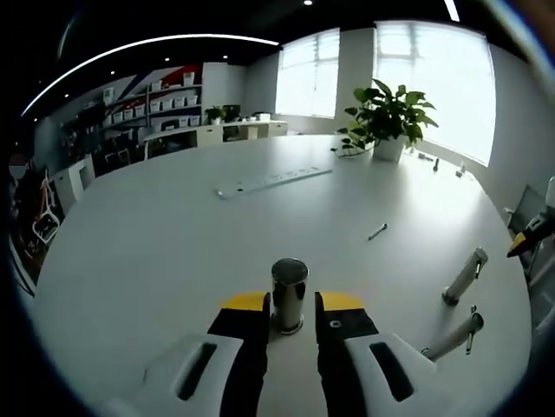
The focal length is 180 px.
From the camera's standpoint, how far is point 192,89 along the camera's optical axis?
12.148 feet

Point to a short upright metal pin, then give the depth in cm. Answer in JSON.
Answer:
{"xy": [289, 276], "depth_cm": 9.0}

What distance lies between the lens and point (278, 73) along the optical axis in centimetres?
329.6

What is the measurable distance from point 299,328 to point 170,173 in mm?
494

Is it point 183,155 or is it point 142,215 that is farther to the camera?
point 183,155

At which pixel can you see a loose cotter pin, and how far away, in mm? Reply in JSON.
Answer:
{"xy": [376, 233], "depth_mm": 230}

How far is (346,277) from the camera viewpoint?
0.551 feet

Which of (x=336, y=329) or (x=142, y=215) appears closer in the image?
(x=336, y=329)

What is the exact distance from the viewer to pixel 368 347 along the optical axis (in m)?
0.053

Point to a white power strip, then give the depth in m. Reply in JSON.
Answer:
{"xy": [272, 182], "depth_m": 0.373}

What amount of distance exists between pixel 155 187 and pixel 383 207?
1.588ft

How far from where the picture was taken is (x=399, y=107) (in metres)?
0.564

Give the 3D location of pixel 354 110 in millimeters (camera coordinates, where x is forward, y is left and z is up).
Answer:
(641, -269, 419)

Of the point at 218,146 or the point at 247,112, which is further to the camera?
the point at 247,112

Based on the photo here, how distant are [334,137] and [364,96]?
527mm

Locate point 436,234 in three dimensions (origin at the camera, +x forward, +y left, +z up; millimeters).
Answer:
(232, -247, -36)

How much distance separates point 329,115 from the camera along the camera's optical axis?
2.853m

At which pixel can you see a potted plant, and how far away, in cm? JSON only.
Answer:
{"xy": [390, 116], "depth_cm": 57.4}

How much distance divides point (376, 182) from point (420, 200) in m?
0.121

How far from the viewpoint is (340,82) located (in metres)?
2.290

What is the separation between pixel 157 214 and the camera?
0.246m
